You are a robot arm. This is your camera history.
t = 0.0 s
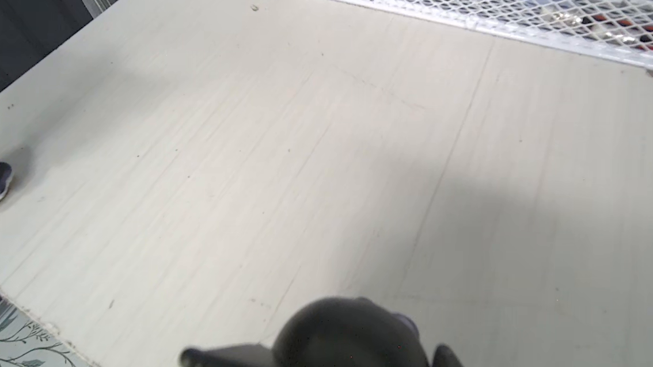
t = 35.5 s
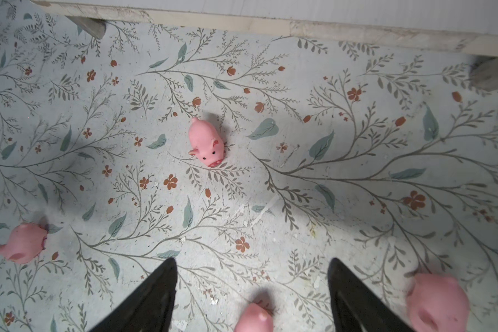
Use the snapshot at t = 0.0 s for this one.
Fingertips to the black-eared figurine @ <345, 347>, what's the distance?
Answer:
0.021 meters
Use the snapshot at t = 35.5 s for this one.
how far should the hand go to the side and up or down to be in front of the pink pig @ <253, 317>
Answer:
0.002 meters to the right and 0.094 meters down
